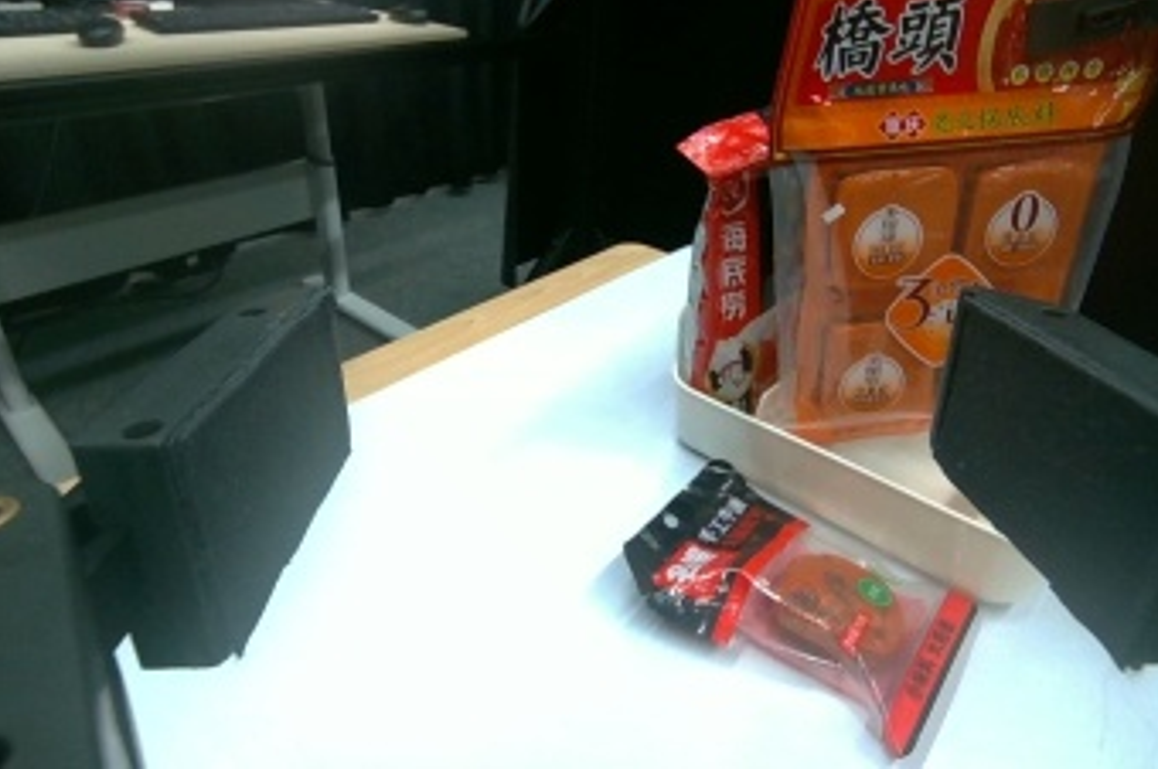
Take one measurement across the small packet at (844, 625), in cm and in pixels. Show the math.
True size ≈ 15.7 cm
Endpoints: (658, 516), (951, 688)
Size in pixels = √((951 − 658)² + (688 − 516)²) = 340 px
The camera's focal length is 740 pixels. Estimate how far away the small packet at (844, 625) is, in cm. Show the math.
Depth = focal length × true size / size in pixels = 740 × 15.7 / 340 = 34.2 cm
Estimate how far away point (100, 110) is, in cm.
96.2
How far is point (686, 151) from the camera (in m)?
0.378
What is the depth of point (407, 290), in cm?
209.8
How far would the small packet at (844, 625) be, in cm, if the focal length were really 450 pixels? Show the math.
Depth = focal length × true size / size in pixels = 450 × 15.7 / 340 = 20.8 cm
